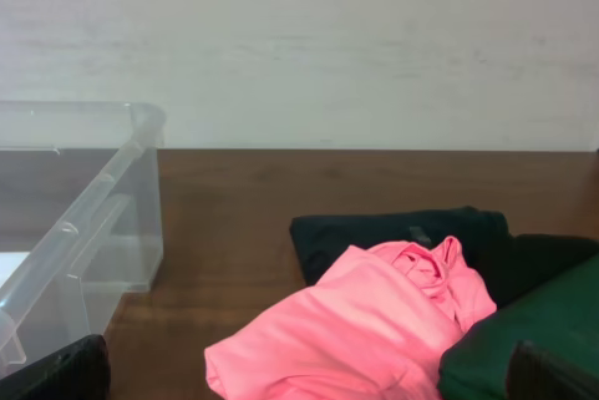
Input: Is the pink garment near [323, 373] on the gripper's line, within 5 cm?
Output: No.
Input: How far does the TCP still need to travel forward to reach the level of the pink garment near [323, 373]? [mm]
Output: 98 mm more.
